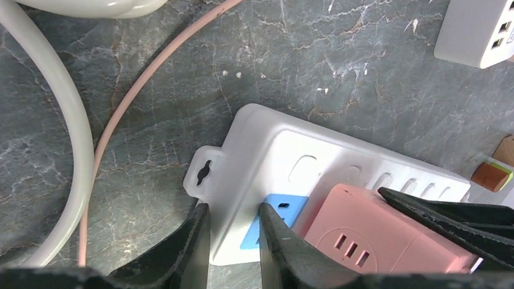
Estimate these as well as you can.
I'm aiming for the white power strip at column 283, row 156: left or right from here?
Right
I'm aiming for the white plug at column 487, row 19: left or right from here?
Right
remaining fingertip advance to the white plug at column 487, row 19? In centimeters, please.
10.1 cm
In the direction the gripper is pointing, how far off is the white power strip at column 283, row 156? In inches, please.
0.4 in
